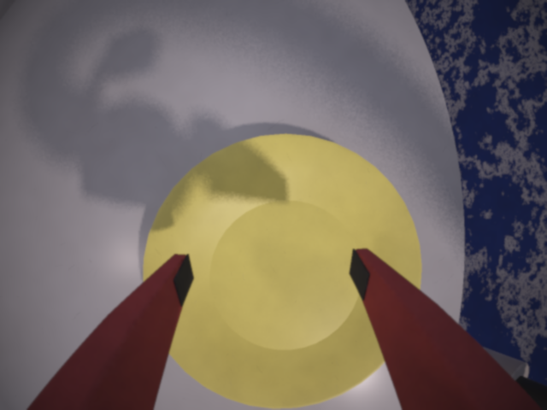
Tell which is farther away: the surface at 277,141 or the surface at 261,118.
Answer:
the surface at 261,118
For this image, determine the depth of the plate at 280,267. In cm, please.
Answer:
16.7 cm
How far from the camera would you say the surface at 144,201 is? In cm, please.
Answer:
17.0 cm
